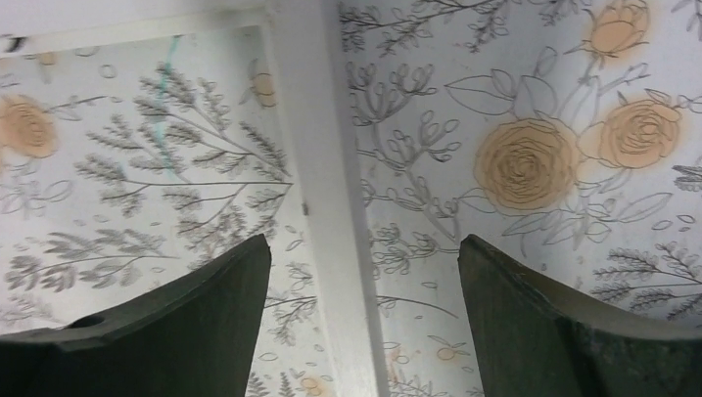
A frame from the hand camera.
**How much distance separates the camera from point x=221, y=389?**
0.103 meters

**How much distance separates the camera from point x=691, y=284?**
0.170 meters

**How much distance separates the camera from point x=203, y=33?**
0.165 meters

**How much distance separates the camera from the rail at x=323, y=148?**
0.164 meters

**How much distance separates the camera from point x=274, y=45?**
0.149 meters

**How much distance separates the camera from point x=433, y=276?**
0.192 meters

